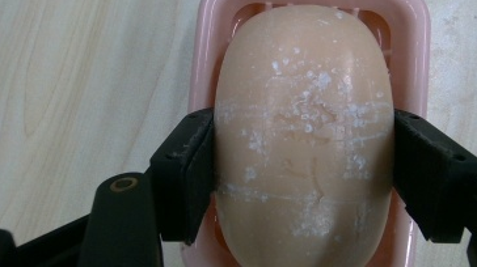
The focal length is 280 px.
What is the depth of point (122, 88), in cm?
13.7
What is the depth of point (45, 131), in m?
0.138
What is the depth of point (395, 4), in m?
0.102
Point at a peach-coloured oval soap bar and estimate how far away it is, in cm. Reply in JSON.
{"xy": [304, 104], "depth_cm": 7.3}
